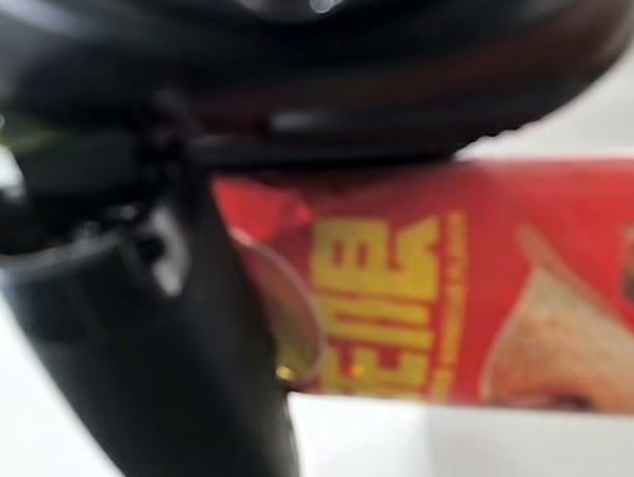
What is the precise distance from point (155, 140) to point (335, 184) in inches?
1.57

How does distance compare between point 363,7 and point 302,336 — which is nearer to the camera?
point 363,7

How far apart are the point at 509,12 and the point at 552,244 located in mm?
56

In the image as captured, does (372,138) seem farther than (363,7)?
Yes

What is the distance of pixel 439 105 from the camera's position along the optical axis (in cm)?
6.0

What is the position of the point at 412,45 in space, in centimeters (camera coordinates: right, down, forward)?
(1.3, -2.5, 5.1)

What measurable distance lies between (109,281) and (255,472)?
53 mm

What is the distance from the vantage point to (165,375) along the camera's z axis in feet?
0.234

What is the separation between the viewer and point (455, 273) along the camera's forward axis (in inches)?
3.42

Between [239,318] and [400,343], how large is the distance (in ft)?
0.120

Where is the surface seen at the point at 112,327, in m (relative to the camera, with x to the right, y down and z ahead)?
(-0.034, 0.015, 0.065)

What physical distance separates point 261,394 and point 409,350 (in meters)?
0.034

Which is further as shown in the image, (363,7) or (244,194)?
(244,194)

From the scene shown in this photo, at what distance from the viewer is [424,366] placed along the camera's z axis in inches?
3.48

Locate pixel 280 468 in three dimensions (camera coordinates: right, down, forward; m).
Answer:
(-0.008, 0.053, 0.089)

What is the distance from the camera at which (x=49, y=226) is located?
63 mm

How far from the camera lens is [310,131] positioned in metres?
0.065

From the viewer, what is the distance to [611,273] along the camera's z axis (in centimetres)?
8.5

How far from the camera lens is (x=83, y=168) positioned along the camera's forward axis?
0.062m

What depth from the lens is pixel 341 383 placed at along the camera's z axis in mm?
90

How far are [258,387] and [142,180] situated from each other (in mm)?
48
